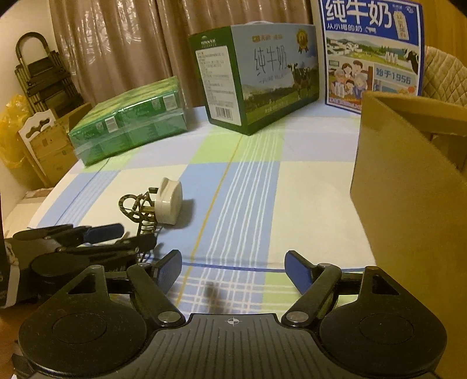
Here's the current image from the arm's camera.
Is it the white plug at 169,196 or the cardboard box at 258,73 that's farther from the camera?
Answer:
cardboard box
